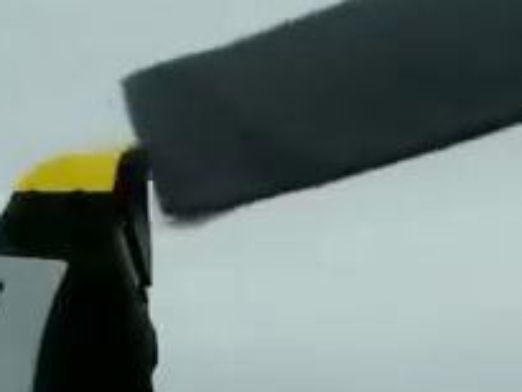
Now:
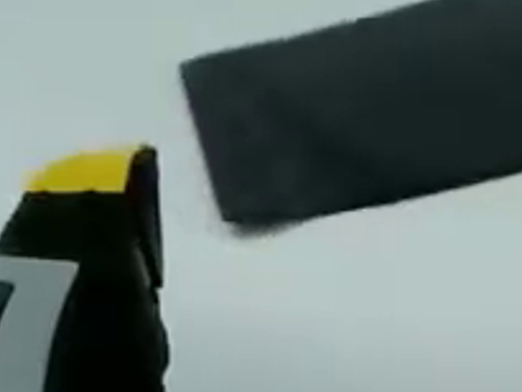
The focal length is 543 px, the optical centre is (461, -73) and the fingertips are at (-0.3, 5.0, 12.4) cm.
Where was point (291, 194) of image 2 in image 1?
[226, 185]
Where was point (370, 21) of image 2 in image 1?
[300, 22]
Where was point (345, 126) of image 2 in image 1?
[272, 121]
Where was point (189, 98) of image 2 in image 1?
[130, 108]
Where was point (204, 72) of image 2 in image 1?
[146, 83]
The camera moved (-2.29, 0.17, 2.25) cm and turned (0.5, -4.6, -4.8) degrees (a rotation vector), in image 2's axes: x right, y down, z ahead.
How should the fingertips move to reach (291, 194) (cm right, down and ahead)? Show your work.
Match in image 1: (226, 185)
Lens distortion: too large to triangulate
Estimated depth ≈ 15.8 cm
Right of the camera ≈ -5.7 cm
Down from the camera ≈ 8.9 cm
Offset = (right, down, depth) - fingertips = (-5.7, 8.9, 15.8) - (-0.3, 5.0, 12.4) = (-5.4, 3.9, 3.4) cm
Would the fingertips close on that exact spot? no
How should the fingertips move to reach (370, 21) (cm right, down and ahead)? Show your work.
Match in image 1: (300, 22)
Lens distortion: too large to triangulate
Estimated depth ≈ 24.0 cm
Right of the camera ≈ -4.1 cm
Down from the camera ≈ 4.3 cm
Offset = (right, down, depth) - fingertips = (-4.1, 4.3, 24.0) - (-0.3, 5.0, 12.4) = (-3.8, -0.7, 11.6) cm
Would the fingertips close on that exact spot? no
